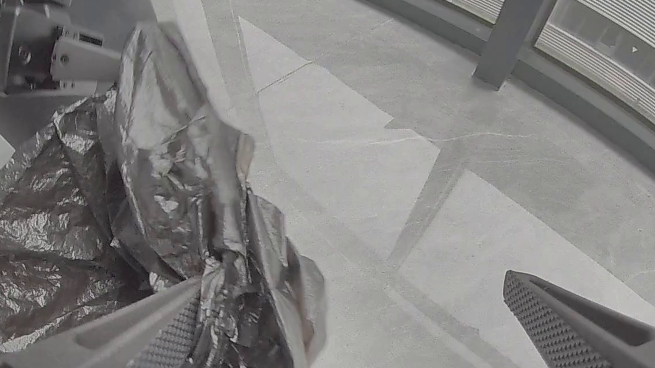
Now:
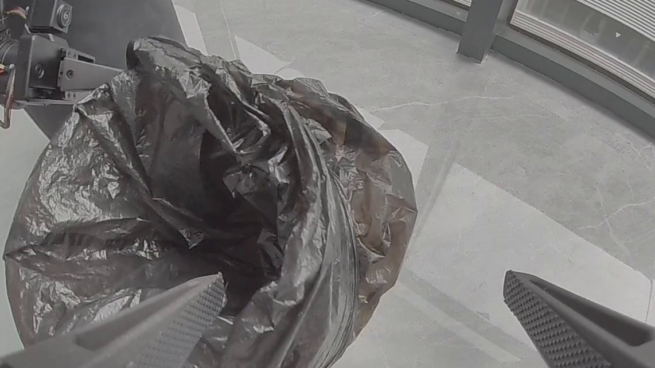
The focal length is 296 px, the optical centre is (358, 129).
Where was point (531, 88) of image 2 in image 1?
[551, 125]
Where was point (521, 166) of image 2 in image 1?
[532, 223]
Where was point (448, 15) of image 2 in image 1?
[465, 30]
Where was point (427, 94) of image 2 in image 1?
[434, 126]
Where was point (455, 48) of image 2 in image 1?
[471, 70]
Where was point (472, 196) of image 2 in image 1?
[472, 258]
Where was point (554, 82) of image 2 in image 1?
[577, 119]
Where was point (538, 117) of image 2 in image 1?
[556, 162]
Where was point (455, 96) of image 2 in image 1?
[466, 130]
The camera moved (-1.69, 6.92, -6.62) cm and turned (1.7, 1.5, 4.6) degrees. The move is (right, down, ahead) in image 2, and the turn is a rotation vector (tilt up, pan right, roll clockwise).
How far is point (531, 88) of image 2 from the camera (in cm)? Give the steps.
Match in image 1: (551, 125)
Lens distortion: too large to triangulate
Depth by eye ≈ 60.5 cm
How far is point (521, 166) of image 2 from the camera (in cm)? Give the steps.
Match in image 1: (532, 223)
Lens distortion: too large to triangulate
Depth by eye ≈ 46.5 cm
